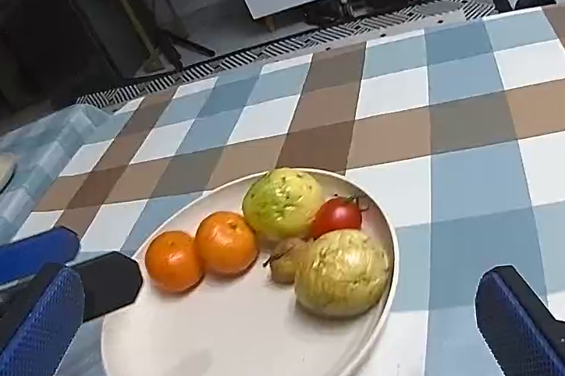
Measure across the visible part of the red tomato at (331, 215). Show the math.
Actual size ≈ 3.0 cm
Edges: (313, 220), (361, 209)
Size in the image = √((361 - 313)² + (220 - 209)²) = 49 px
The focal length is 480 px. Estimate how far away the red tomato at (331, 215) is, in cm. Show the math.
Distance = focal length · actual size / size in the image = 480 · 3.0 / 49 = 29.4 cm
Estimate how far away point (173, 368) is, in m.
0.271
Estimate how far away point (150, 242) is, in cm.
32.7
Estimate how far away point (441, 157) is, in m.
0.335
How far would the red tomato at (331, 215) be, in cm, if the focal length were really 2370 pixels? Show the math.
Distance = focal length · actual size / size in the image = 2370 · 3.0 / 49 = 145.1 cm
